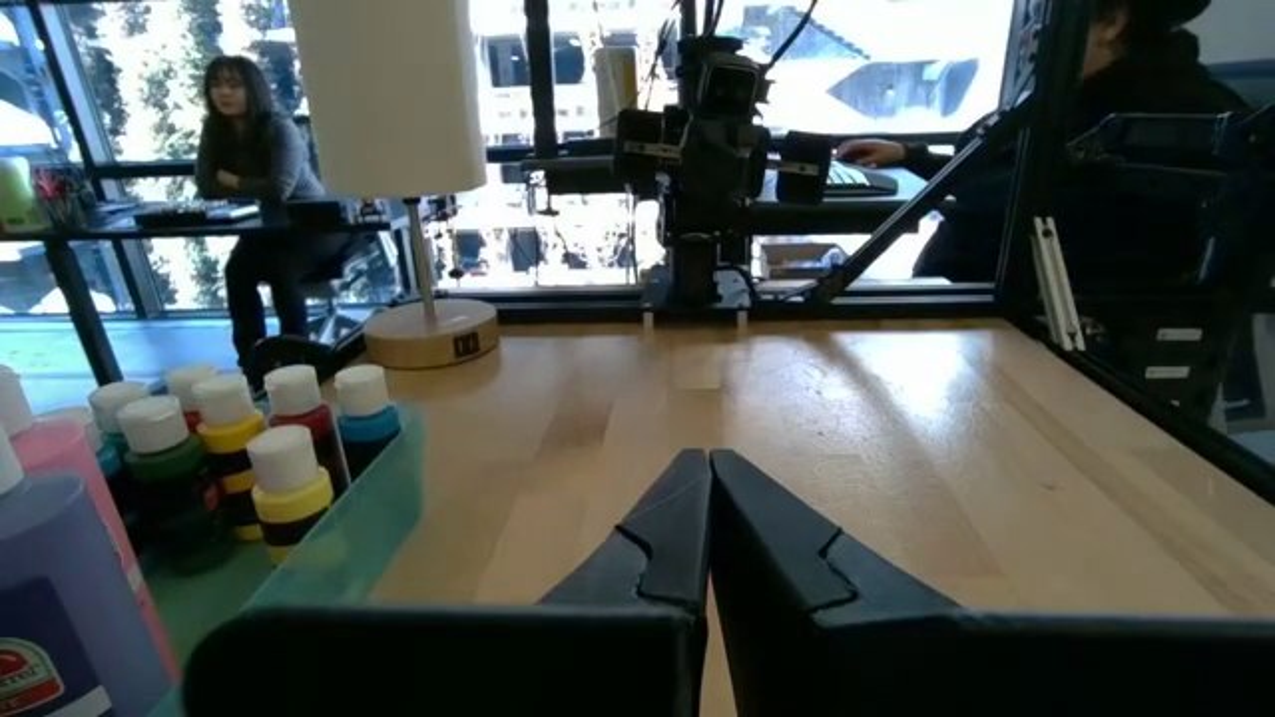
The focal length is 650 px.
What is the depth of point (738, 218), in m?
0.716
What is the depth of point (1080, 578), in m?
0.337
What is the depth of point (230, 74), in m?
2.315
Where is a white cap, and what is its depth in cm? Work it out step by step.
Pixel: (281, 449)
Edge pixels: (276, 429), (290, 491)
Size in the image = sqrt((290 - 276)^2 + (491 - 429)^2) = 64 px
Actual size ≈ 3.0 cm
Depth = focal length * actual size / size in the image = 650 * 3.0 / 64 = 30.5 cm
